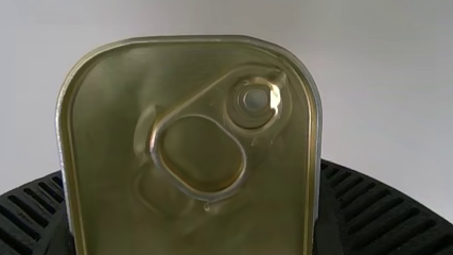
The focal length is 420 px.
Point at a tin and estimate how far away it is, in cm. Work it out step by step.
Pixel: (195, 220)
Edges: (68, 217), (316, 217)
Size in pixels = 316 - 68 = 248 px
Actual size ≈ 5.3 cm
Distance = focal length * actual size / size in pixels = 420 * 5.3 / 248 = 9.0 cm
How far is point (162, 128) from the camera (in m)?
0.085
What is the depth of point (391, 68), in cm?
20.4
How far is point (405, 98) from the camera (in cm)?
20.4
